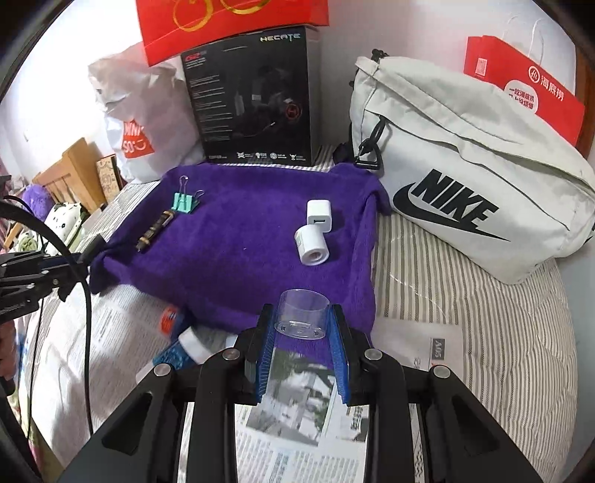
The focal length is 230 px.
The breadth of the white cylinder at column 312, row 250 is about 2.8 cm.
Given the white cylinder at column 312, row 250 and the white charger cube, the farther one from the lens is the white charger cube.
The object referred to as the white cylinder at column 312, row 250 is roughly 4.1 cm long.
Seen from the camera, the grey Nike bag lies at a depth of 17.5 cm.
